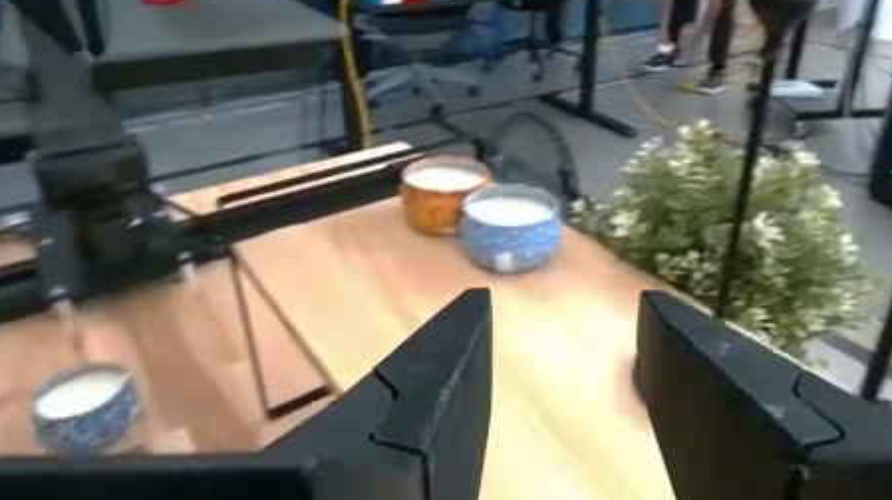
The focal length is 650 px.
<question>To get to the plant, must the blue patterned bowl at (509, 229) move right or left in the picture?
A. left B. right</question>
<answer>B</answer>
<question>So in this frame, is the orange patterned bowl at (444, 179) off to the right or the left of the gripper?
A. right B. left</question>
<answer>B</answer>
